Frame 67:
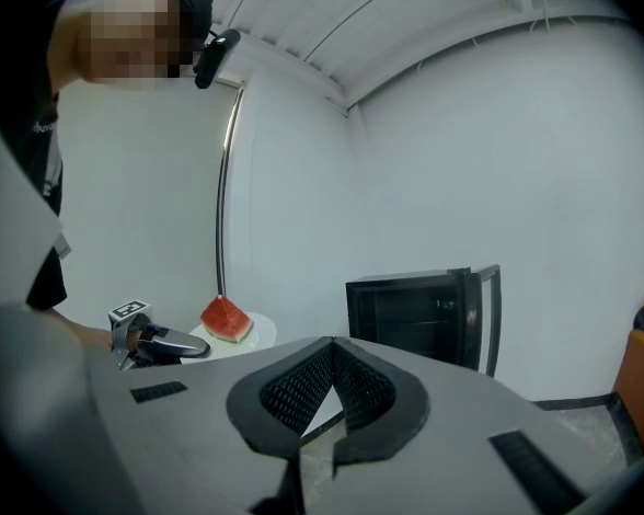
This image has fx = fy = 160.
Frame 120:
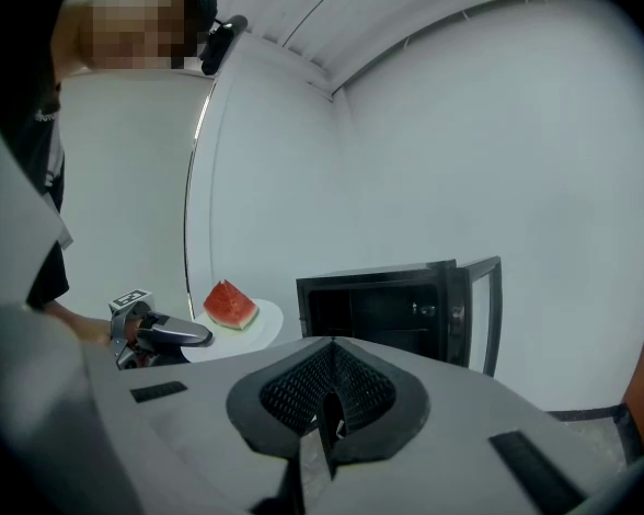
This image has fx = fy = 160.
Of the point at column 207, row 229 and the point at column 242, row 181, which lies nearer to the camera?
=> The point at column 207, row 229
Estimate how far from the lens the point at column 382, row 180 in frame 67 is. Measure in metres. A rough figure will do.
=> 1.16 m
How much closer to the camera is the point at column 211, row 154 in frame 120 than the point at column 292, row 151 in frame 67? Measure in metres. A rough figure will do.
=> 0.29 m
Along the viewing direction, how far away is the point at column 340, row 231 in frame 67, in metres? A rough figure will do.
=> 1.09 m
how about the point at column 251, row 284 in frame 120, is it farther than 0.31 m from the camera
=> Yep
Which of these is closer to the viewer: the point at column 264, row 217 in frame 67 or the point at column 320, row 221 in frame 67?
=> The point at column 264, row 217 in frame 67
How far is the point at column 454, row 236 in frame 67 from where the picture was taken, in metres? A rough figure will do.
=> 0.81 m
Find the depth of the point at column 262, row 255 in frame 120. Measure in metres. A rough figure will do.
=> 0.80 m
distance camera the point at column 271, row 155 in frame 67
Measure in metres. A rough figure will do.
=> 0.91 m
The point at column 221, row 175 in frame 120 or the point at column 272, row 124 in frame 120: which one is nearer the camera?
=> The point at column 221, row 175 in frame 120
